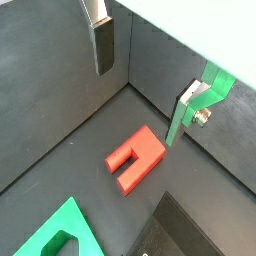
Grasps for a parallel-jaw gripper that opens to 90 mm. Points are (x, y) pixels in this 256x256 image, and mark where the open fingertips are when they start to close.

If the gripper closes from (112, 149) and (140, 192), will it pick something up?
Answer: Yes

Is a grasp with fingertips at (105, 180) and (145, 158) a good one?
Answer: No

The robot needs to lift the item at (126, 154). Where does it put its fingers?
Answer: [[122, 141], [150, 181]]

